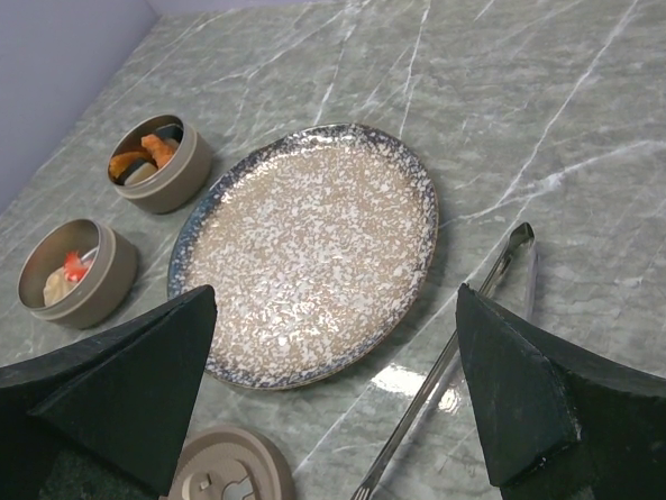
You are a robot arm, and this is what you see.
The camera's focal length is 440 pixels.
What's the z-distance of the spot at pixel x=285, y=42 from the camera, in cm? 62.0 cm
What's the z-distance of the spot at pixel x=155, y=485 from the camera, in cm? 10.8 cm
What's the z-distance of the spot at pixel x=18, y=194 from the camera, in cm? 69.1 cm
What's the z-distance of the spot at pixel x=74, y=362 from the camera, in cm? 8.5 cm
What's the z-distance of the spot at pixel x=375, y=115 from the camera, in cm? 47.9 cm
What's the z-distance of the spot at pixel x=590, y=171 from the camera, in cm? 35.3 cm
